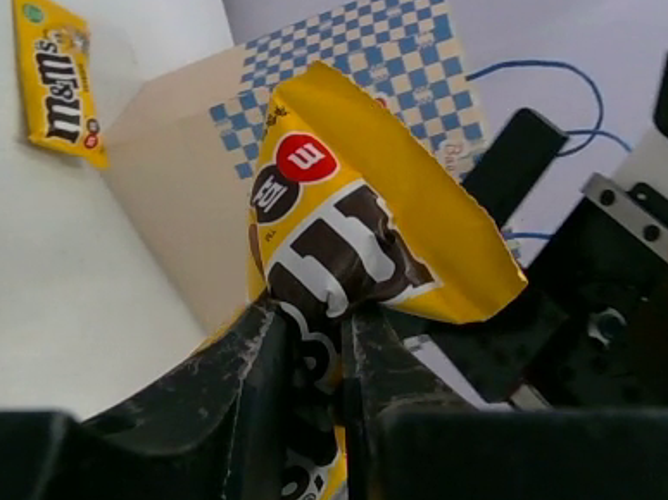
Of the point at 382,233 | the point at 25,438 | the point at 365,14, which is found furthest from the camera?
the point at 365,14

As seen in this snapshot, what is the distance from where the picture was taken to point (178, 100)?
0.537 meters

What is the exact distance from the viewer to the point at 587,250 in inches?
9.61

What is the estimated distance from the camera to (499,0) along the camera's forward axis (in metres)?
0.855

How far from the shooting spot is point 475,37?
865 millimetres

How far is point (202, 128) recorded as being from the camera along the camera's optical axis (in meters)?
0.480

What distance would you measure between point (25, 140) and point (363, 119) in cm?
36.0

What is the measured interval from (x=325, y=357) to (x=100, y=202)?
415mm

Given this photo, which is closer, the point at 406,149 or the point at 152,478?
the point at 152,478

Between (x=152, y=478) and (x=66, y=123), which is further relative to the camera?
(x=66, y=123)

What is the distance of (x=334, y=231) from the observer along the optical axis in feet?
0.441

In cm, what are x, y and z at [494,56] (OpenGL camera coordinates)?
(20.7, 25.0, -86.0)

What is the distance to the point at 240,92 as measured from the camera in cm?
49.5

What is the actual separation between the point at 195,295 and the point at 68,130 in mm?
179

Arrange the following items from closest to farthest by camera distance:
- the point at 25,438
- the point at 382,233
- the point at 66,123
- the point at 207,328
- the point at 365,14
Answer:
the point at 25,438
the point at 382,233
the point at 66,123
the point at 365,14
the point at 207,328

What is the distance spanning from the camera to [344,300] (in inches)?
5.09

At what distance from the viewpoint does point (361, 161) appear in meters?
0.146

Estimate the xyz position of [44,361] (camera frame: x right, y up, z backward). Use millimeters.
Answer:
(-172, -66, -405)

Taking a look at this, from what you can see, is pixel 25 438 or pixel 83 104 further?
pixel 83 104

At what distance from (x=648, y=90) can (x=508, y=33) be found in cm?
18.5

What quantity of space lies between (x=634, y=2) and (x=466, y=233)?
804 millimetres

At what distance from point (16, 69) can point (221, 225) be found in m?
0.178

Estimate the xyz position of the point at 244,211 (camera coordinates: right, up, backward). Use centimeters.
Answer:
(-6.8, 3.0, -51.3)
